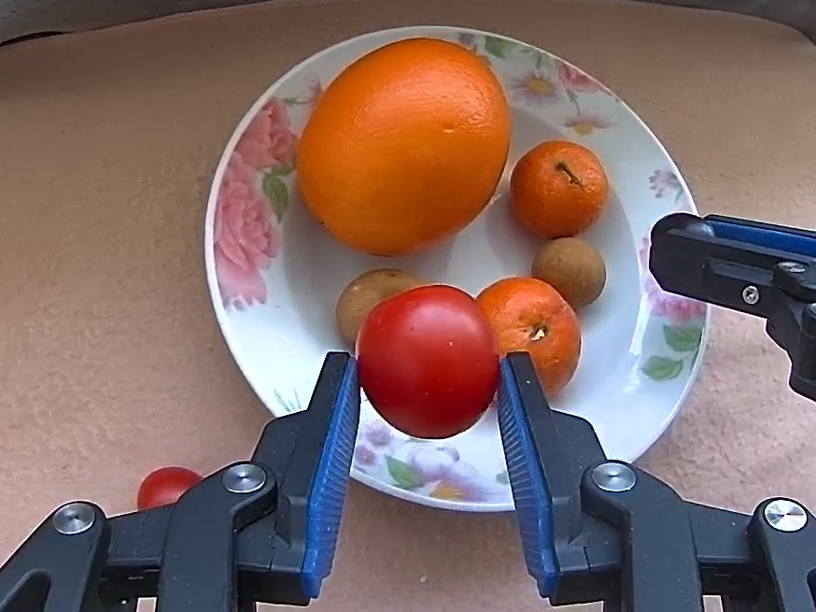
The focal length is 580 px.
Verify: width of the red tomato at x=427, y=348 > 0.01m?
yes

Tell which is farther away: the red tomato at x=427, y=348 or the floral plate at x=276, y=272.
the floral plate

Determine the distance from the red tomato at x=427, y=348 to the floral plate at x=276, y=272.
84mm

